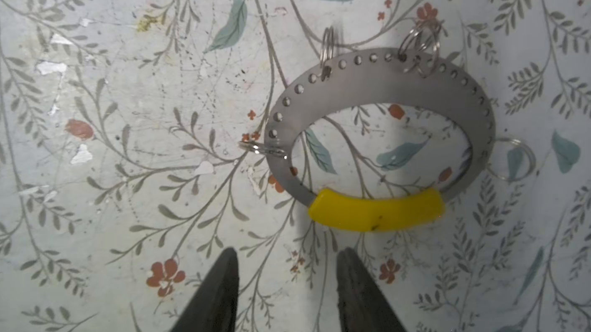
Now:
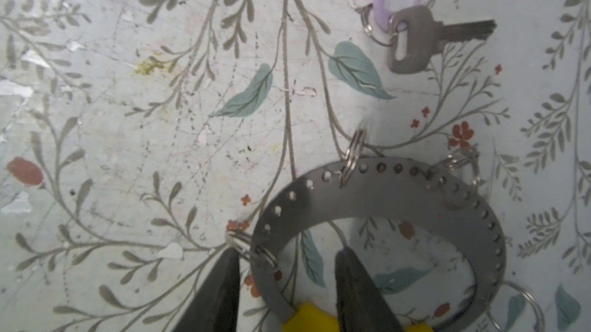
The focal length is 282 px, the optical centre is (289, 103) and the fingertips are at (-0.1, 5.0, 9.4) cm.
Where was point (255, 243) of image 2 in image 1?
[268, 148]
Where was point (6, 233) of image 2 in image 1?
[80, 178]
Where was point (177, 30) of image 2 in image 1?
out of view
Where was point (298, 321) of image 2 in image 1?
[320, 203]
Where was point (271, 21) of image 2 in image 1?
out of view
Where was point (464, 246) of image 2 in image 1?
[452, 114]
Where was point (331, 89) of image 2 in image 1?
[298, 4]
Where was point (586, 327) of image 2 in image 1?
[589, 165]
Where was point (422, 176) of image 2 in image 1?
[397, 59]
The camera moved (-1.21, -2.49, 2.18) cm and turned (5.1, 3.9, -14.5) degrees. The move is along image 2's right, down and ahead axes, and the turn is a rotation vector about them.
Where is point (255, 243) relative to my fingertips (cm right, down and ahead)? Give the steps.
In image 1: (268, 148)
Lens distortion: small
Corrected for the turn = (268, 148) rotated by (-5.1, -3.9, 14.5) degrees = (234, 165)
Disparity in y = 165 - 243 = -78 px
Pixels from centre = 165 - 103 = 62 px
Depth = (focal length × move down - pixels from centre × move ahead) / disparity = (282 × (-2.49) - 62 × 2.18) / (-78) = (-702.18 - 135.16) / (-78) = -837.34 / (-78) = 10.7 cm
Right of the camera ≈ -1.3 cm
Down from the camera ≈ 5.0 cm
Offset = (right, down, depth) - fingertips = (-1.3, 5.0, 10.7) - (-0.1, 5.0, 9.4) = (-1.2, 0.0, 1.3) cm
Between the fingers? maybe
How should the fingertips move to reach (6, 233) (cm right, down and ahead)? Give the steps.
In image 1: (80, 178)
Lens distortion: small
Corrected for the turn = (80, 178) rotated by (-5.1, -3.9, 14.5) degrees = (27, 148)
Disparity in y = 148 - 233 = -85 px
Pixels from centre = 148 - 103 = 45 px
Depth = (focal length × move down - pixels from centre × move ahead) / disparity = (282 × (-2.49) - 45 × 2.18) / (-85) = (-702.18 - 98.1) / (-85) = -800.28 / (-85) = 9.4 cm
Right of the camera ≈ -9.5 cm
Down from the camera ≈ 4.1 cm
Offset = (right, down, depth) - fingertips = (-9.5, 4.1, 9.4) - (-0.1, 5.0, 9.4) = (-9.4, -0.9, 0.0) cm
Between the fingers? no
